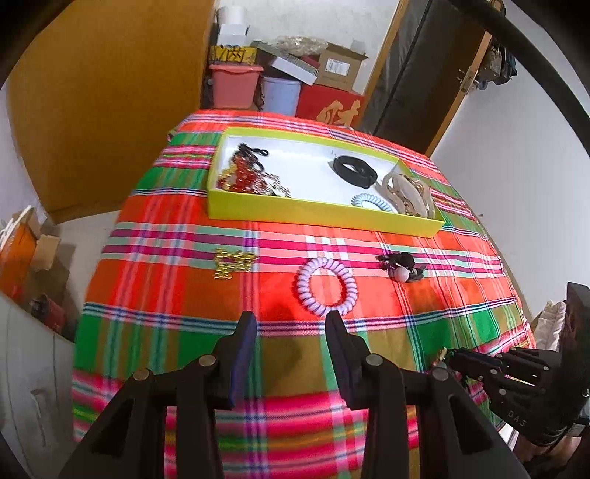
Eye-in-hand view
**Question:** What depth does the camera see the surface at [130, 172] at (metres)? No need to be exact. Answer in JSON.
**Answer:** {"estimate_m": 0.65}

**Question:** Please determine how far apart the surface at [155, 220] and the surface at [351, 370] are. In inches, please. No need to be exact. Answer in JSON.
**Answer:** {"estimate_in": 8}

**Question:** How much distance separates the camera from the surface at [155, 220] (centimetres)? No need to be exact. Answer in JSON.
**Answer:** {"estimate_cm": 18}

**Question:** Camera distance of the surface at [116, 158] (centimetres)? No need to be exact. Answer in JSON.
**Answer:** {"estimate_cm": 57}

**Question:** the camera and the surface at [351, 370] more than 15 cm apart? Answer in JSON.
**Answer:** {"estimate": false}

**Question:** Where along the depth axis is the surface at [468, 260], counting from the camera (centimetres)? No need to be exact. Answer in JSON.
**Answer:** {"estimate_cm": 26}

